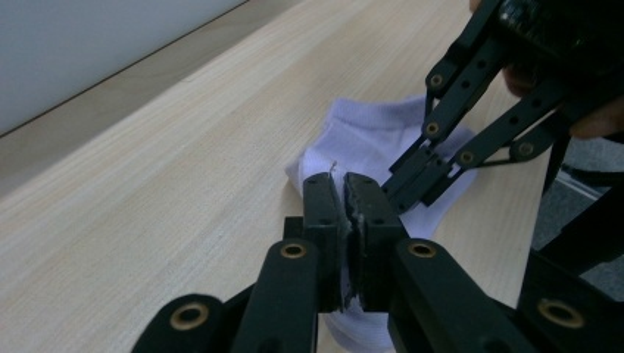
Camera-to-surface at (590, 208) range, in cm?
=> Maybe 35 centimetres.
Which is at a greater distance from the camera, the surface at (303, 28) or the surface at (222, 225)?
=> The surface at (303, 28), it's more distant.
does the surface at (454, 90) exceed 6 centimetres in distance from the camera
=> Yep.
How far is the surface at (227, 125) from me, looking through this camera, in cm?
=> Estimated at 19 centimetres.
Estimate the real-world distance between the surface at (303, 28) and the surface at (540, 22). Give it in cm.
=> Estimated: 18 centimetres.
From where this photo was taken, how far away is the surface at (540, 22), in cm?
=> I'd say 12 centimetres.
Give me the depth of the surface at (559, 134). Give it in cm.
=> It's roughly 12 centimetres from the lens.
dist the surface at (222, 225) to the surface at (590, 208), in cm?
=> That's roughly 40 centimetres.
